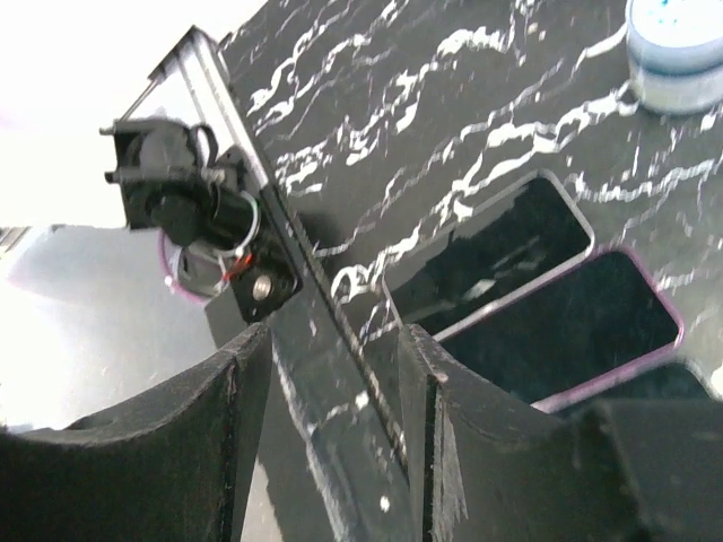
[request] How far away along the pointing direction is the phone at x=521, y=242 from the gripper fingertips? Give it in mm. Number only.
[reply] 152
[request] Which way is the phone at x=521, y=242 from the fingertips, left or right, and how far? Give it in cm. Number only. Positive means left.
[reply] -12.3
